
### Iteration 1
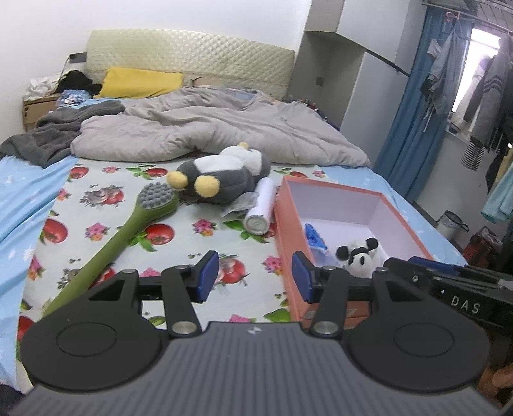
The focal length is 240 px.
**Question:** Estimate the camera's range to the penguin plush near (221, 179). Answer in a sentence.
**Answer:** The estimated depth of the penguin plush near (221, 179) from the camera is 0.542m.

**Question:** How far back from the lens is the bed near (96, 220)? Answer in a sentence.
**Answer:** The image puts the bed near (96, 220) at a depth of 0.463m.

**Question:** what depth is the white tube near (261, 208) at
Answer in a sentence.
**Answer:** The camera sees the white tube near (261, 208) at a depth of 0.562m.

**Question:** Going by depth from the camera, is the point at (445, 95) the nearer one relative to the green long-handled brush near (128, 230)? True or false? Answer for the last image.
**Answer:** false


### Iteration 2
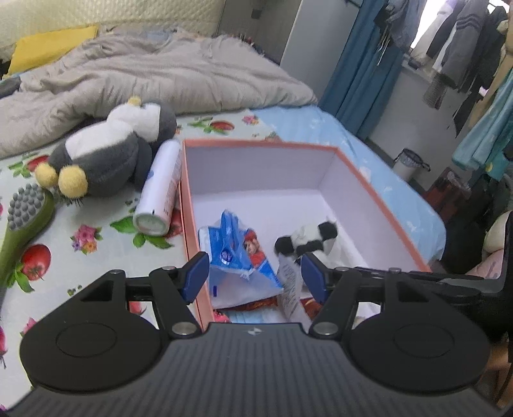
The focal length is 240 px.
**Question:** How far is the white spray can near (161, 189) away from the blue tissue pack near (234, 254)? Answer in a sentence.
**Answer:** Taking depth into account, the white spray can near (161, 189) and the blue tissue pack near (234, 254) are 0.170m apart.

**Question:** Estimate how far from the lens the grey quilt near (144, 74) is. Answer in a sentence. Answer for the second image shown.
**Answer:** The camera is separated from the grey quilt near (144, 74) by 0.581m.

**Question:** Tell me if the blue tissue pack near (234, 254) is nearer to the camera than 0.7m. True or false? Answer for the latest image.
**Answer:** true

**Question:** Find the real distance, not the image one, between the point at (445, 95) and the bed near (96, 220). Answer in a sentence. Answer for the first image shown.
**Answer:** Between the point at (445, 95) and the bed near (96, 220), the distance is 1.873m.

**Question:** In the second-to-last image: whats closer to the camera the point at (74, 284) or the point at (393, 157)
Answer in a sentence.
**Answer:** Between the point at (74, 284) and the point at (393, 157), the one closer to the camera is the point at (74, 284).

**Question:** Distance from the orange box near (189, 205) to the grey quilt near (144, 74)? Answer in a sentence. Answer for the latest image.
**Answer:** Measured point to point, the grey quilt near (144, 74) and the orange box near (189, 205) are 0.550m apart.

